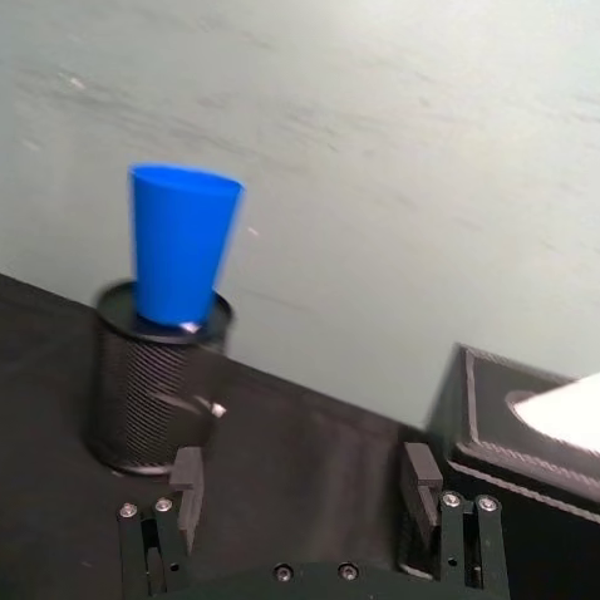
Q1. open gripper how much for the blue cup at (185, 207) in cm? Just the number.
A1. 5.0

Q2. How far from the camera would you say the blue cup at (185, 207) is in cm? Just the number.
A2. 25.2

Q3. The blue cup at (185, 207), length end to end in cm? Just the number.
A3. 9.5

